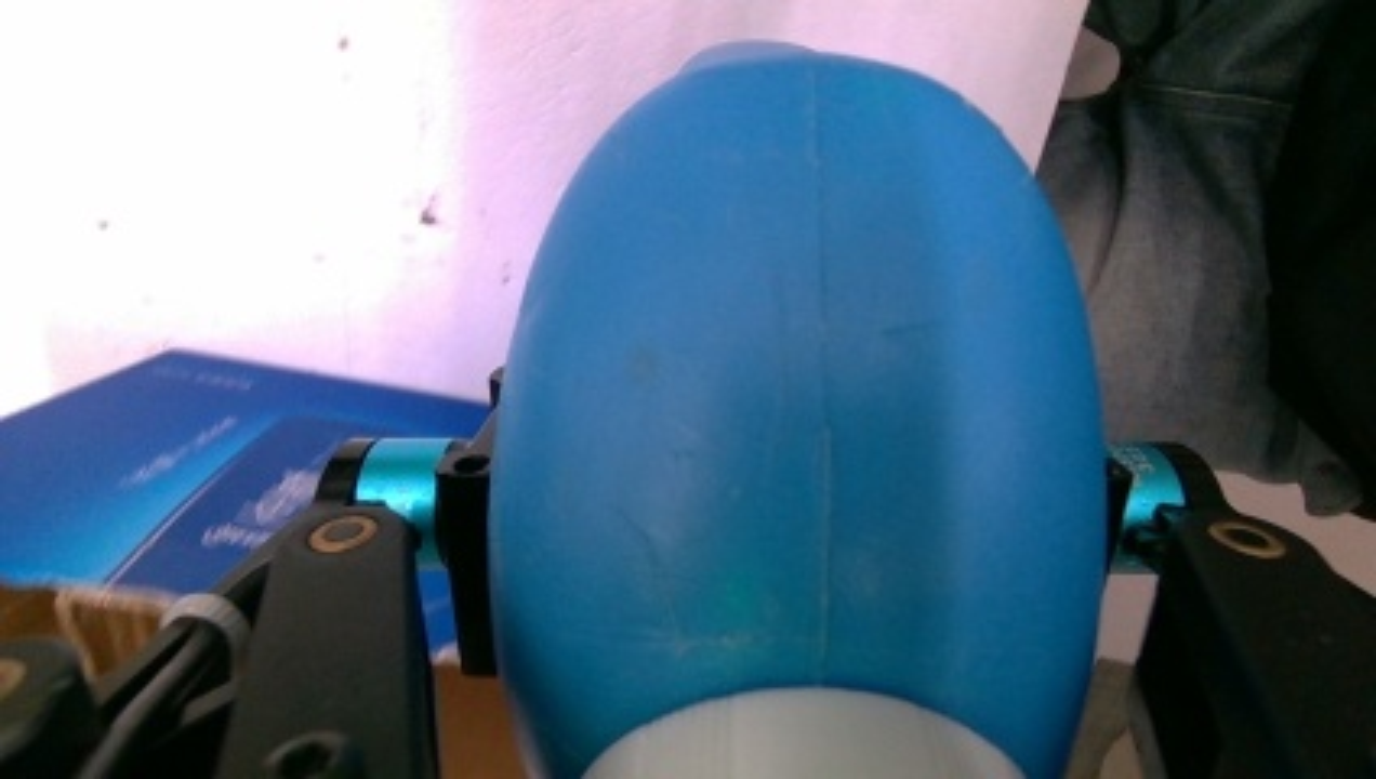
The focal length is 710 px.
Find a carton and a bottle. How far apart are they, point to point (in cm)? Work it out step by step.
Carton: at (196, 472), depth ≈ 25.4 cm
Bottle: at (796, 374), depth ≈ 6.6 cm
Difference across the image ≈ 19.2 cm
Depth difference = 25.4 - 6.6 = 18.8 cm
Straight-line distance = √(difference across the image² + depth difference²) = √(19.2² + 18.8²) = 26.9 cm
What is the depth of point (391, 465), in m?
0.09
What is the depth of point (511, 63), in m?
0.29
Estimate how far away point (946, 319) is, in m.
0.07
